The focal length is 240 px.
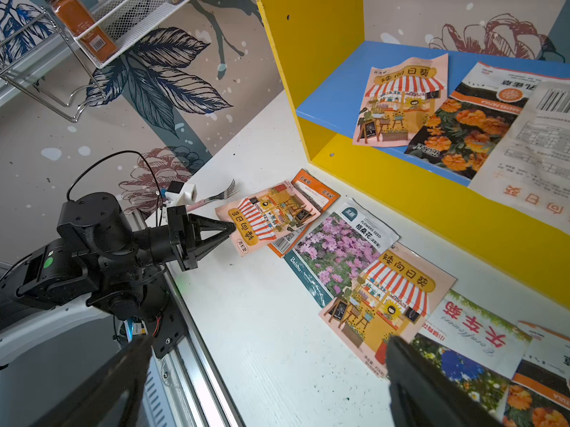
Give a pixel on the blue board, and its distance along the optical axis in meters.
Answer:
[332,88], 0.442 meters

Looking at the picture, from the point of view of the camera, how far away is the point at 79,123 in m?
0.506

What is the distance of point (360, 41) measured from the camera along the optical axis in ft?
1.571

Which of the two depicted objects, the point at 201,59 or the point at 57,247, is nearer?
the point at 57,247

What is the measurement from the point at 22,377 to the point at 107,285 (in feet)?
1.418

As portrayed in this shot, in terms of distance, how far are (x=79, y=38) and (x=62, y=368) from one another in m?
0.619

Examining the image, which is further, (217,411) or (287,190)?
(287,190)

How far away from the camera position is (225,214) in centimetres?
43.9

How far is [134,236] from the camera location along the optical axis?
34.5cm

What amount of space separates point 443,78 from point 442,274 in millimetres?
267

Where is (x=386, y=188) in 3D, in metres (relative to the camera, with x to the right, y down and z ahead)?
(0.188, -0.044, 0.468)

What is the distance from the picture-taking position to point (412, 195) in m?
0.446

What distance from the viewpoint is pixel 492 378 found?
0.310m

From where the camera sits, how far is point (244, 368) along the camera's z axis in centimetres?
39.3

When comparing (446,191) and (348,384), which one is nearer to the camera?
(348,384)

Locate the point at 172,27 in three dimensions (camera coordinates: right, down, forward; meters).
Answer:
(-0.265, -0.409, 0.539)

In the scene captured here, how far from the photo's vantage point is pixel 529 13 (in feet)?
1.437

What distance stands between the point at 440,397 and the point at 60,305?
438 millimetres
